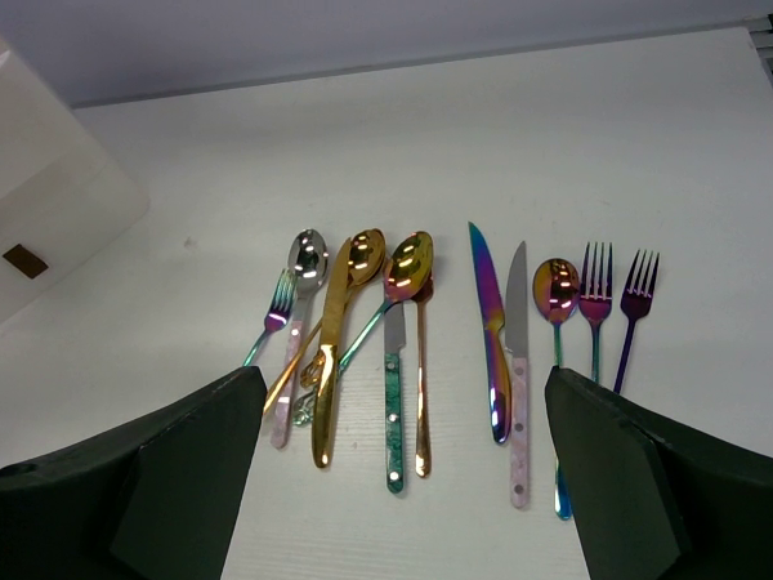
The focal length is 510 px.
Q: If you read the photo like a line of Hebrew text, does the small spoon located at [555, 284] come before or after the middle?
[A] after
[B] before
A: B
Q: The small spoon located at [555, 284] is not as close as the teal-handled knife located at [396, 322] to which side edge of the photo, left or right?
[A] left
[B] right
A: A
